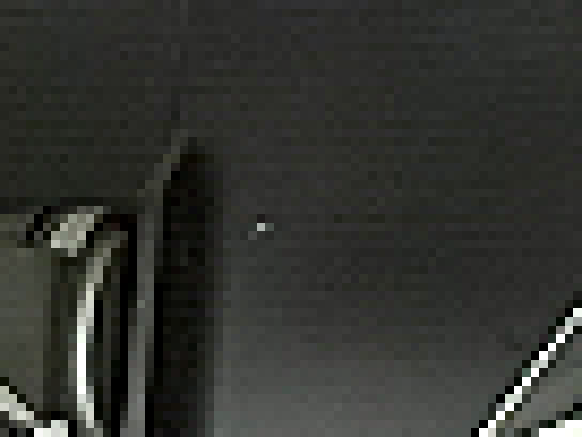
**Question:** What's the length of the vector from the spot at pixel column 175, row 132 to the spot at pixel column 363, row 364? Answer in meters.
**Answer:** 0.156 m

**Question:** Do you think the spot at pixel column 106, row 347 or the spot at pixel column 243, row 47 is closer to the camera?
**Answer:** the spot at pixel column 106, row 347

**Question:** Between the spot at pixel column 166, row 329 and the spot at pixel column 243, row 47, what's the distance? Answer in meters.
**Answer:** 0.160 m

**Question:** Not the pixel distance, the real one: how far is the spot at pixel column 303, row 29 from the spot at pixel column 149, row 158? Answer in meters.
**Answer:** 0.112 m

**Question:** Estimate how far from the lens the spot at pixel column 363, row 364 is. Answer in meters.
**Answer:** 0.386 m

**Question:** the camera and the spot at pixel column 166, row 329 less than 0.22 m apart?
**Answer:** nope

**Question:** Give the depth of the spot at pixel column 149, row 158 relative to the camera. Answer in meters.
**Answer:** 0.445 m

